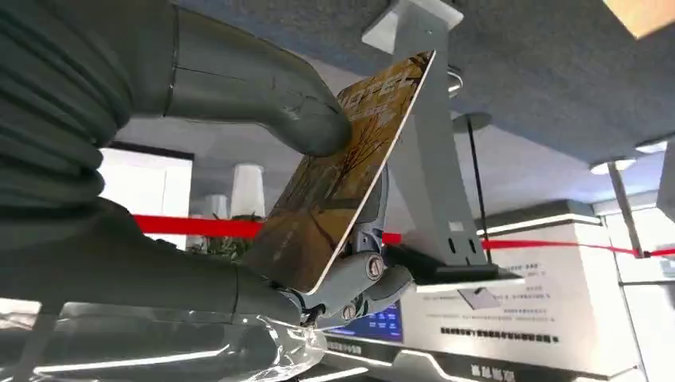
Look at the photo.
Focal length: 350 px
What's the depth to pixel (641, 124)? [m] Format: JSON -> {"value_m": 2.475}
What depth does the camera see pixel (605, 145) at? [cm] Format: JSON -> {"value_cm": 283.0}
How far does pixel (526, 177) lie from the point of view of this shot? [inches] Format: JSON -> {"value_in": 141.2}
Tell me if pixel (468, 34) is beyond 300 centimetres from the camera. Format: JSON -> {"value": false}
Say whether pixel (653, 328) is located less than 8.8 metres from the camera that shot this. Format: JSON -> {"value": true}
